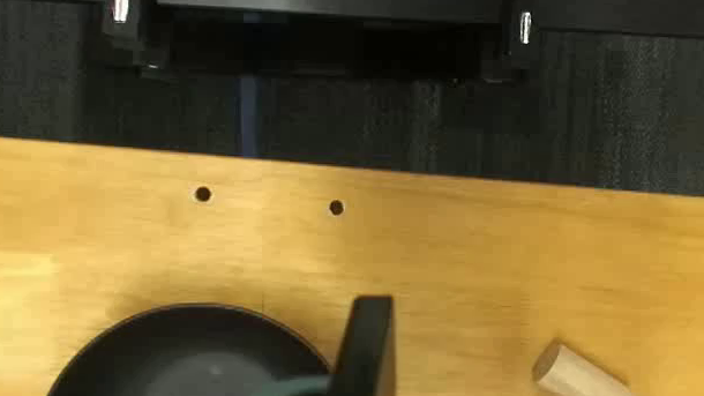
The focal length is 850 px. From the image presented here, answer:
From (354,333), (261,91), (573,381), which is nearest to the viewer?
(354,333)

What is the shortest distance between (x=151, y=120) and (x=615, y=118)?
70.3cm

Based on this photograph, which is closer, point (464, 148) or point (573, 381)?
point (573, 381)

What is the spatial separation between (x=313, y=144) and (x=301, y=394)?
1183 millimetres

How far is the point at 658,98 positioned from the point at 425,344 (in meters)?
0.93

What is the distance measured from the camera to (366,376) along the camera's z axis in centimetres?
12.6

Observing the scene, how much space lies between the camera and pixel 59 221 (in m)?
0.55

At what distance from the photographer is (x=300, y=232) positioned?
1.784 feet

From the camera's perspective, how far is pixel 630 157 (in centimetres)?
131.3

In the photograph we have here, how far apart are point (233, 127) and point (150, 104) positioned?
0.394 feet

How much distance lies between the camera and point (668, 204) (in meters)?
0.54

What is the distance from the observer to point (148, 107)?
1.28 m

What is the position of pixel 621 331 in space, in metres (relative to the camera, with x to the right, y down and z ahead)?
(0.179, 0.089, 0.542)

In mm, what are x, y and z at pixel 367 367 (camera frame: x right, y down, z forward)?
(2, 26, 128)

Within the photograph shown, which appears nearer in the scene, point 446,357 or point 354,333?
point 354,333

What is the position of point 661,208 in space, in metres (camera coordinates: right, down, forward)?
(0.206, 0.007, 0.543)

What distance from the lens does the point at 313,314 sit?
0.54 m

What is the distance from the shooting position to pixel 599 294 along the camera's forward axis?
54.2 cm

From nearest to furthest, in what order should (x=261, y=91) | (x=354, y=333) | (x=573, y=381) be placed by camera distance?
(x=354, y=333) → (x=573, y=381) → (x=261, y=91)

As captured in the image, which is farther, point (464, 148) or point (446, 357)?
point (464, 148)

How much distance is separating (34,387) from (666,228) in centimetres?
41.3

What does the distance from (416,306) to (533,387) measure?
0.10 m

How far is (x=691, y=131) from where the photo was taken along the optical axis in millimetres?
1316
